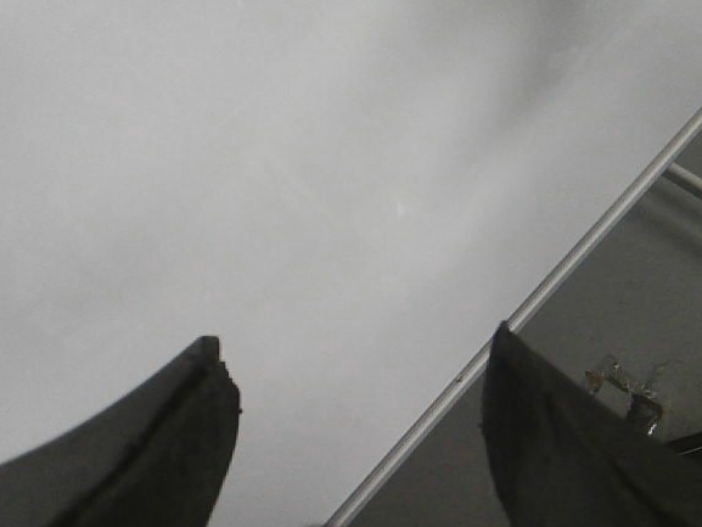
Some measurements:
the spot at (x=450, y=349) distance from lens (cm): 43.5
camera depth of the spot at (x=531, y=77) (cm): 38.9
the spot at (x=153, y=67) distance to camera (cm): 27.2
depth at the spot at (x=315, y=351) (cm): 37.2
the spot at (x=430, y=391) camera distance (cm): 43.8
